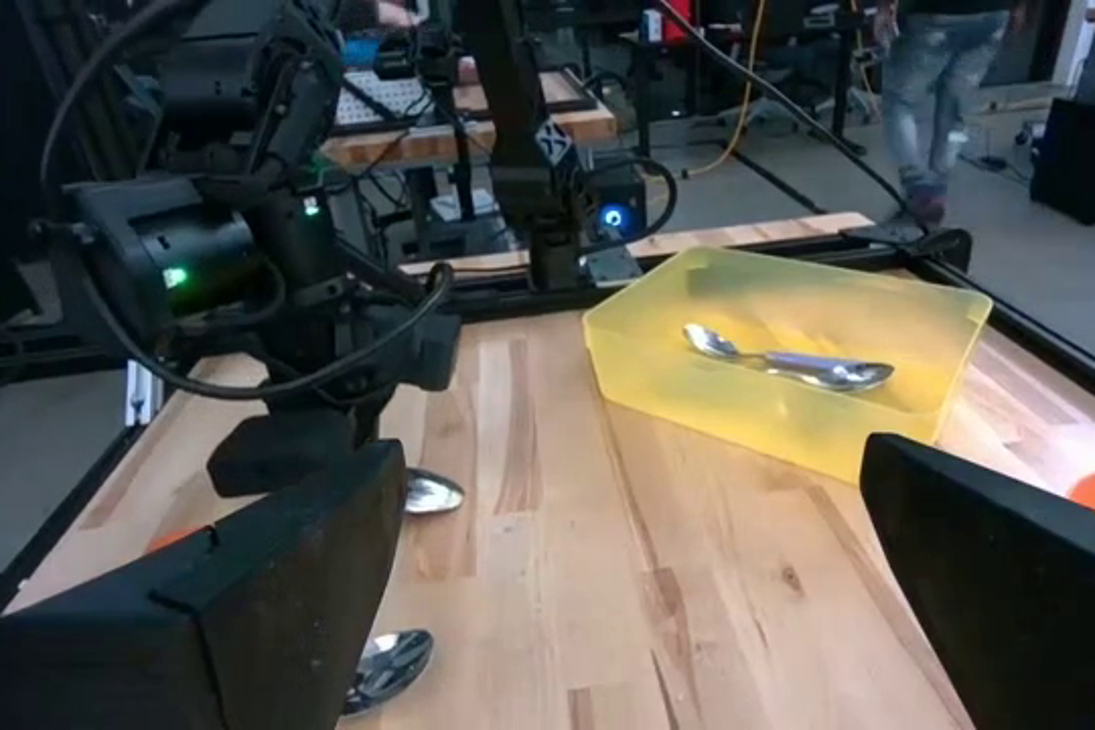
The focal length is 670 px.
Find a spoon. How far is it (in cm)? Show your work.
Position in the image: (836, 374)
Endpoints: (689, 342), (882, 382)
Span in the image = √((882 − 689)² + (382 − 342)²) = 197 px
Real span ≈ 15.9 cm
Depth = focal length × real span / span in the image = 670 × 15.9 / 197 = 54.1 cm
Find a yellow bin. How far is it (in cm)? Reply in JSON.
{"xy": [777, 303], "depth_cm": 59.3}
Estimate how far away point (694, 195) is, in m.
3.645
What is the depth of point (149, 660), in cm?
5.3
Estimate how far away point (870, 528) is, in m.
0.386
